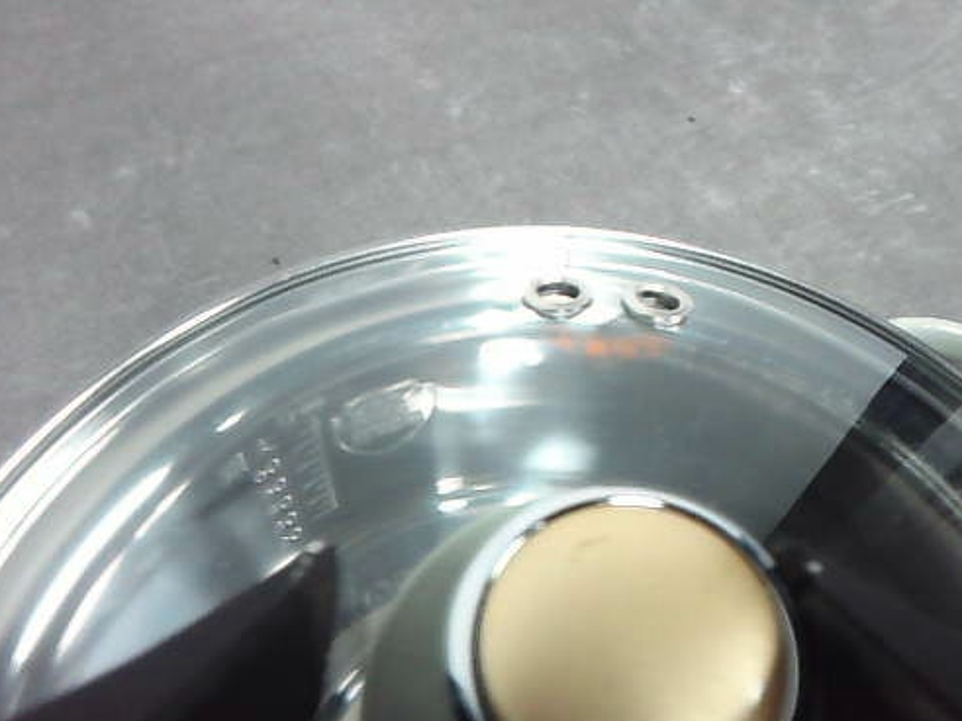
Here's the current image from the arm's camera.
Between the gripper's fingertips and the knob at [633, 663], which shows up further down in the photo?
The knob at [633, 663].

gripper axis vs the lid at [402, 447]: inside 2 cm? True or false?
False.

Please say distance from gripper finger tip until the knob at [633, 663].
2.7 cm.

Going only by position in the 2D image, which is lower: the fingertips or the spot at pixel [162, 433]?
The fingertips.

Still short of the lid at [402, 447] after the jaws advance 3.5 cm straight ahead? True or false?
True.

